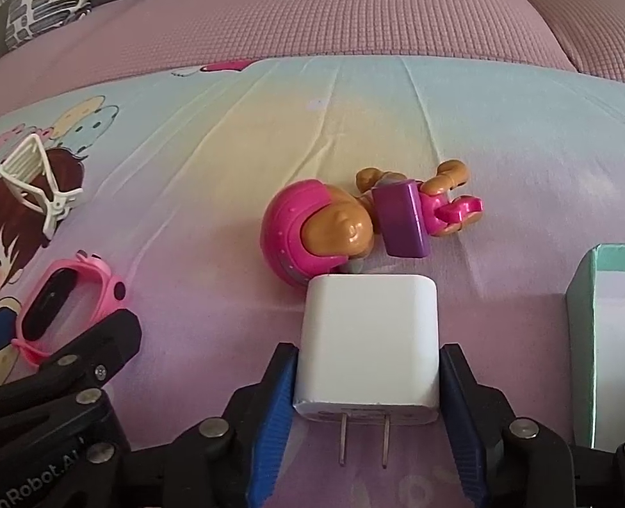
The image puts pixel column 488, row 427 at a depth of 7.2 cm.
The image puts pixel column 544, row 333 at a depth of 11.8 cm.
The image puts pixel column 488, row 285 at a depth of 13.5 cm.
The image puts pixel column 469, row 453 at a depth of 7.3 cm.
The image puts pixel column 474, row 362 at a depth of 12.0 cm.
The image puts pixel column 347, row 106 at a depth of 21.4 cm.
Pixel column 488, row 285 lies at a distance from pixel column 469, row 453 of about 7.7 cm.
